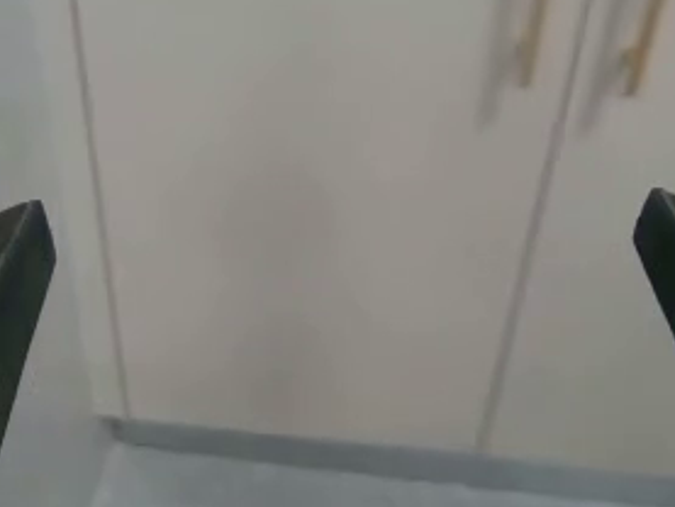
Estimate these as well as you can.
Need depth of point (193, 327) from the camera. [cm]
The depth is 77.6 centimetres.
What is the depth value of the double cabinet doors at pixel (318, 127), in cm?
Somewhere near 65.1 centimetres.
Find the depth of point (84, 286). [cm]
75.3 centimetres from the camera.
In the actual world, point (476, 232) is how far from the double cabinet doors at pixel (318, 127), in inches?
Looks like 6.7 inches.
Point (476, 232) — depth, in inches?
I'd estimate 27.6 inches.
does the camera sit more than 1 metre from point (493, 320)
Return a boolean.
False
